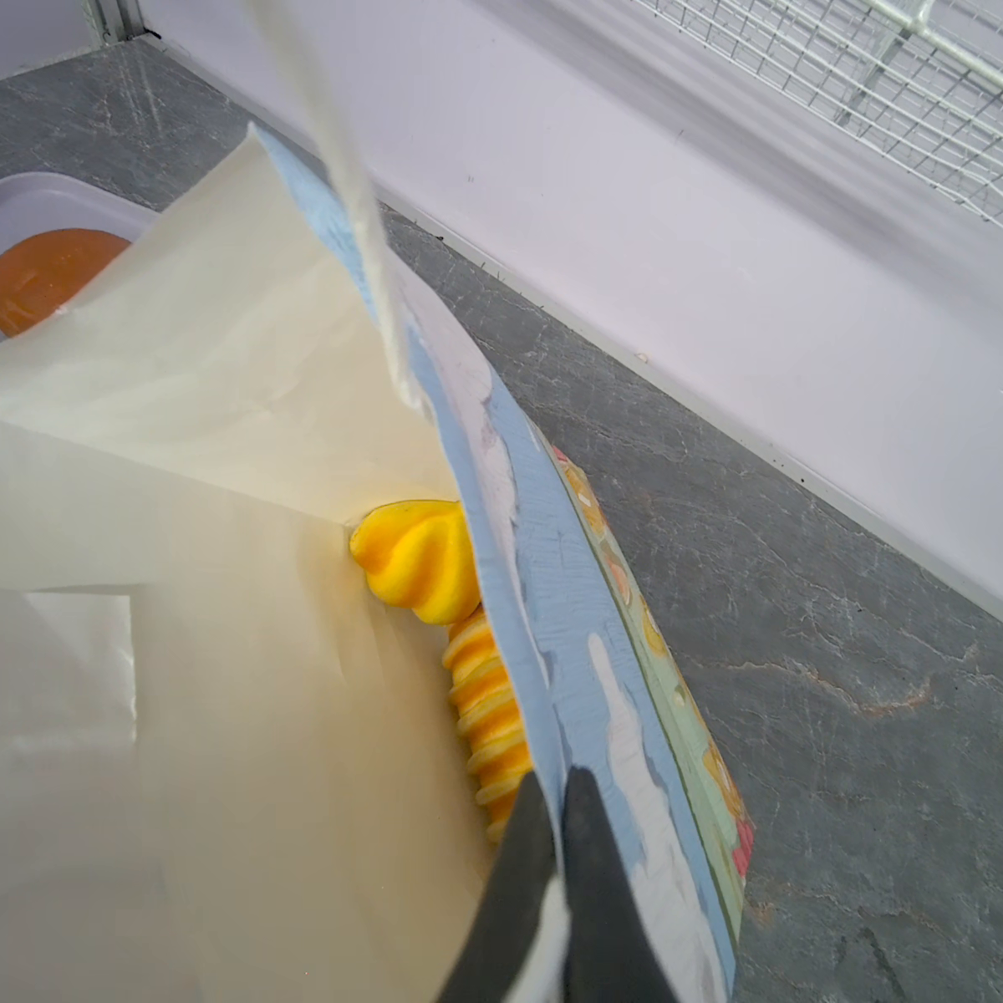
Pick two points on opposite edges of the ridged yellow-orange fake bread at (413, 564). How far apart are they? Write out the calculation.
Physical span ≈ 5.8 cm
Edge pixels: (400, 502), (427, 622)
Span in pixels = √((427 − 400)² + (622 − 502)²) = 123 px
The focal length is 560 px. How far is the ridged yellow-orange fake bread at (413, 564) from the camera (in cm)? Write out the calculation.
Distance from the camera = focal length × physical span / span in pixels = 560 × 5.8 / 123 = 26.4 cm
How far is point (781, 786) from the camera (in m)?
0.365
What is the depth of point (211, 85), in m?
0.537
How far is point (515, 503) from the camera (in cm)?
11.5
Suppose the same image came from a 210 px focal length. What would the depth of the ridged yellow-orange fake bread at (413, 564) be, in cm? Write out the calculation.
Distance from the camera = focal length × physical span / span in pixels = 210 × 5.8 / 123 = 9.9 cm
